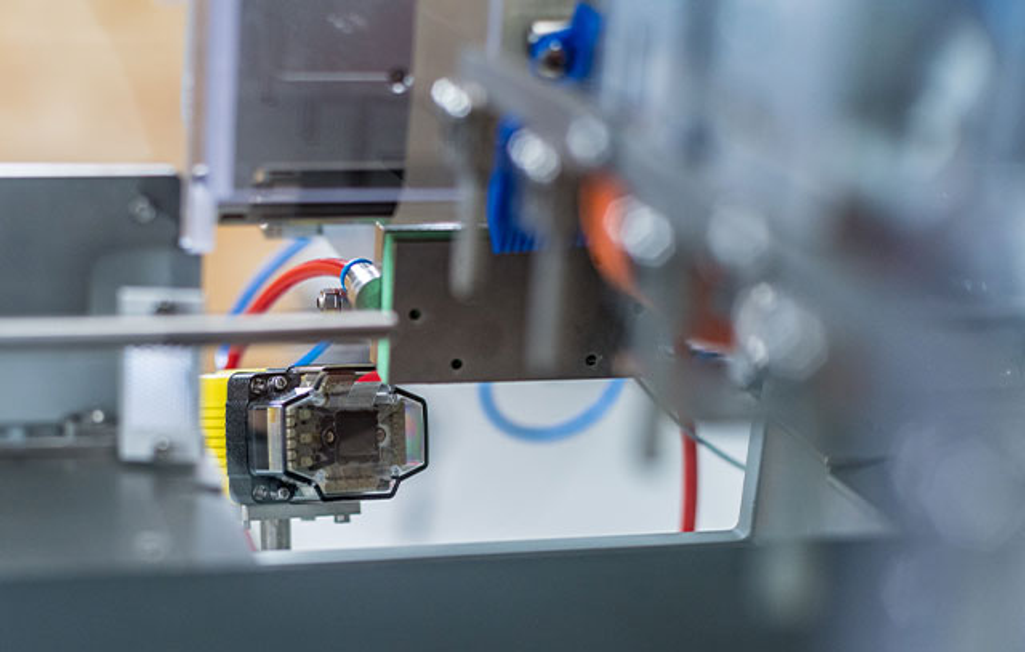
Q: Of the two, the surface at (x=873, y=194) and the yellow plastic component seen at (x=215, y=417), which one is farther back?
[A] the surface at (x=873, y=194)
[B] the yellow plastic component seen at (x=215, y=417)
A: [B]
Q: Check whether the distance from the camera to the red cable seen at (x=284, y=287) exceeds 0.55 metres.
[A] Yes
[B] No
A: [A]
